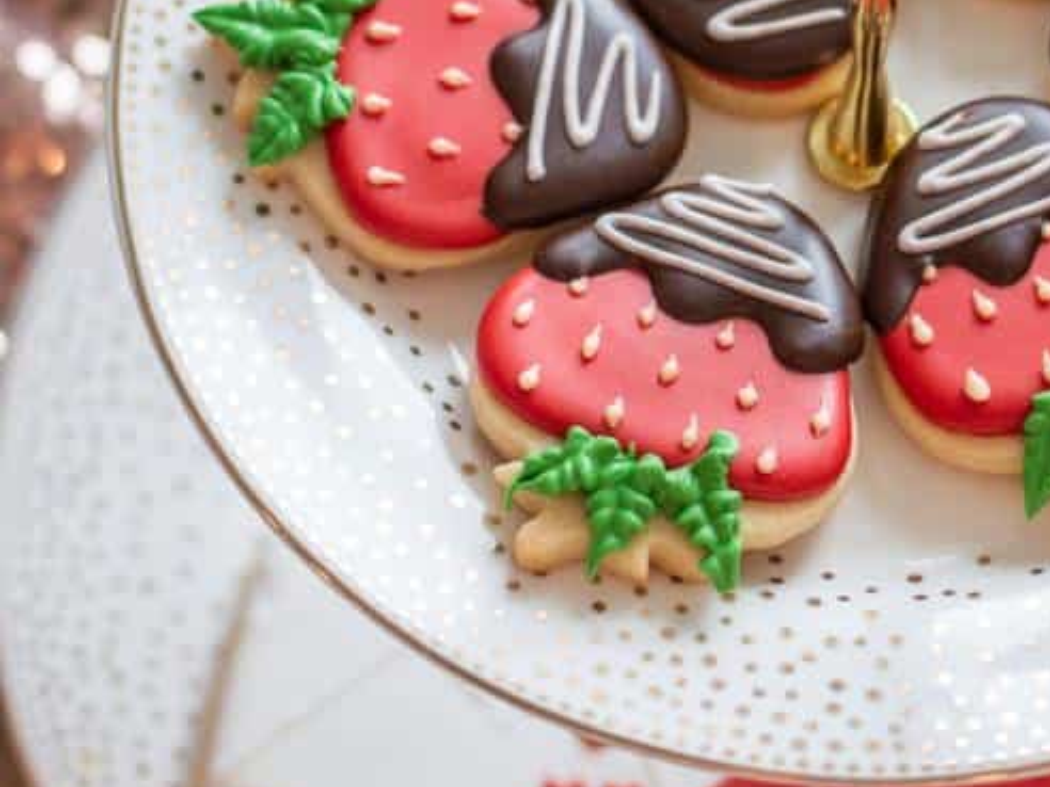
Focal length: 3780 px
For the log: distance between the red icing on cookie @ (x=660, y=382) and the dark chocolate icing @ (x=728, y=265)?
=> The estimated distance from the dark chocolate icing @ (x=728, y=265) to the red icing on cookie @ (x=660, y=382) is 0.022 m.
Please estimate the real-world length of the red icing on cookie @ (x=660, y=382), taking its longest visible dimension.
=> At full length, the red icing on cookie @ (x=660, y=382) measures close to 0.061 m.
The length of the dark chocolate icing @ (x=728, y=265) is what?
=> Tip to tip, the dark chocolate icing @ (x=728, y=265) measures about 0.049 m.
